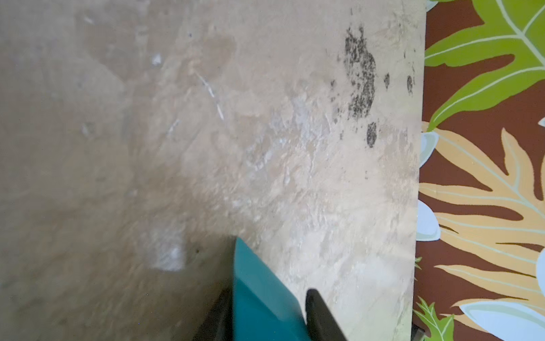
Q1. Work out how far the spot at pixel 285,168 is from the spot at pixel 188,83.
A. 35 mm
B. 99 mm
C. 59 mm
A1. C.

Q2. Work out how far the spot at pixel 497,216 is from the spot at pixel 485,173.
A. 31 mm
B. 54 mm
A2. B.

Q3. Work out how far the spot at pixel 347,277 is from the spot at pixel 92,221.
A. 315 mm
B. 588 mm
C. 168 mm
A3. C.

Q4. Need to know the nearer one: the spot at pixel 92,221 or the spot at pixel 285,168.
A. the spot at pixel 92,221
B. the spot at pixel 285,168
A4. A.

